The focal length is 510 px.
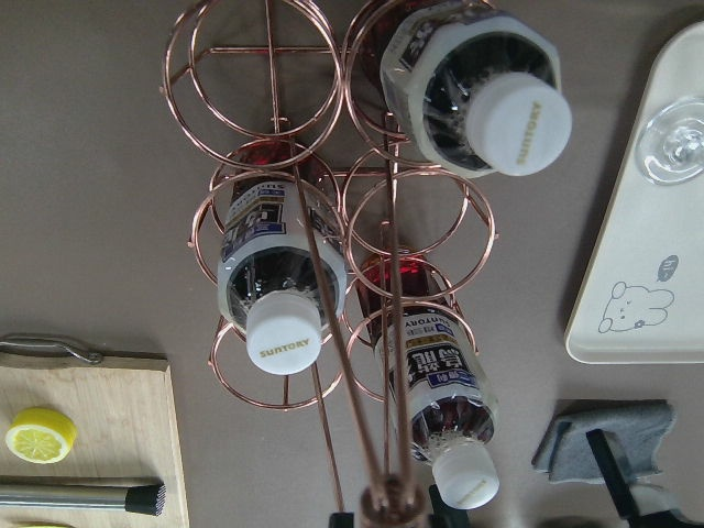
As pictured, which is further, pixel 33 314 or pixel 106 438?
pixel 106 438

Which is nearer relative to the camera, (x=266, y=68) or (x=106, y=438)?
(x=266, y=68)

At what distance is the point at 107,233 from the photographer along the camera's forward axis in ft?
1.358

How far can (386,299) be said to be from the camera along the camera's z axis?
401mm

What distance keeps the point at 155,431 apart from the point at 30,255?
0.216 m

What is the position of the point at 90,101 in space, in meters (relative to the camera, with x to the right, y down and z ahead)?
(-0.183, -0.116, 0.357)

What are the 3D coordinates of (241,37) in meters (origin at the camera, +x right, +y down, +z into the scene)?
(-0.074, -0.152, 0.340)

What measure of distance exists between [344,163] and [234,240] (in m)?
0.148

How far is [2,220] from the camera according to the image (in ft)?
1.322

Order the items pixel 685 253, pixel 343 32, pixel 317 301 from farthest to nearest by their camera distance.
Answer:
1. pixel 685 253
2. pixel 343 32
3. pixel 317 301

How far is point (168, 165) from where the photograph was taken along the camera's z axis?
0.385 m

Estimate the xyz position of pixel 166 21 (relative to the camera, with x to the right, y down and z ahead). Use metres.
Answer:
(-0.121, -0.160, 0.332)

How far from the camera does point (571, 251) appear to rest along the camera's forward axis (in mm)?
443

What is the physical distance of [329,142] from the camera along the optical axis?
382 mm

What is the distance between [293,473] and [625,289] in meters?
0.406

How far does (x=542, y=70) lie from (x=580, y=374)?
0.399 metres

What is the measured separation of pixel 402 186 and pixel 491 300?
144 millimetres

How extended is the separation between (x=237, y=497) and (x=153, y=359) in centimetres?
23.3

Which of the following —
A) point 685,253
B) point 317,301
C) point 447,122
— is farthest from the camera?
point 685,253

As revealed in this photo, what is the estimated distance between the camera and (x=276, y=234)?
0.837 feet

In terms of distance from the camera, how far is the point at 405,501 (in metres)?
0.195

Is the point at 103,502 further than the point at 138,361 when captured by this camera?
Yes

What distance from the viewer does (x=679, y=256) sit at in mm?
449
